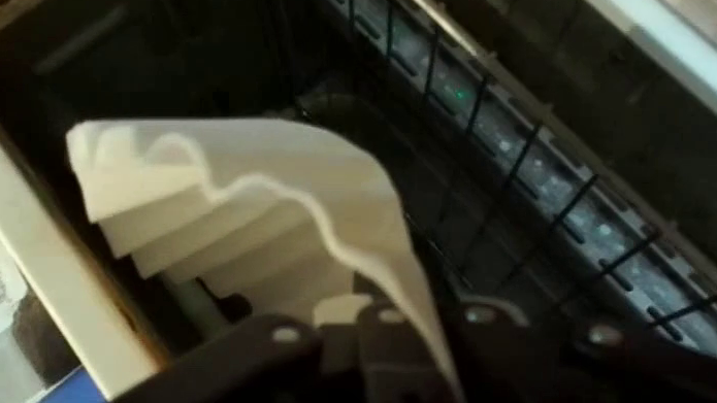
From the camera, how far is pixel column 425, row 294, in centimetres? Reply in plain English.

The range from the camera to pixel column 425, row 294 is 14.0 centimetres.

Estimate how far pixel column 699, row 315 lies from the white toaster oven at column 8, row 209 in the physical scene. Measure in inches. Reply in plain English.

The Euclidean distance from the white toaster oven at column 8, row 209 to pixel column 699, row 315 measures 9.1 inches.

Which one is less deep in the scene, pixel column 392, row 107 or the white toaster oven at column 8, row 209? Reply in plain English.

Looking at pixel column 392, row 107 and the white toaster oven at column 8, row 209, the camera sits closer to the white toaster oven at column 8, row 209.

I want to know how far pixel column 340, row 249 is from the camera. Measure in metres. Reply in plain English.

The depth of pixel column 340, row 249 is 0.150 metres.

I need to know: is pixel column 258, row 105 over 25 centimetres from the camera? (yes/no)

Yes

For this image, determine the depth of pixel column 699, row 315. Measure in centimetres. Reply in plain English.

The distance from the camera to pixel column 699, row 315 is 28.2 centimetres.

